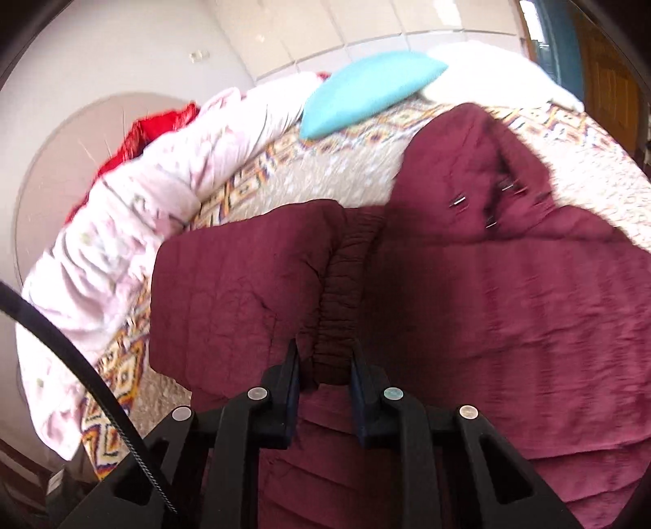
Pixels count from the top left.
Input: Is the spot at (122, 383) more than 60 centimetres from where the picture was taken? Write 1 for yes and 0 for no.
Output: 0
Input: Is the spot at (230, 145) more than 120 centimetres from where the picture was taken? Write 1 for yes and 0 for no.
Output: 0
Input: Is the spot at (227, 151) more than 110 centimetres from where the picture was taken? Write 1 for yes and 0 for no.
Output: 0
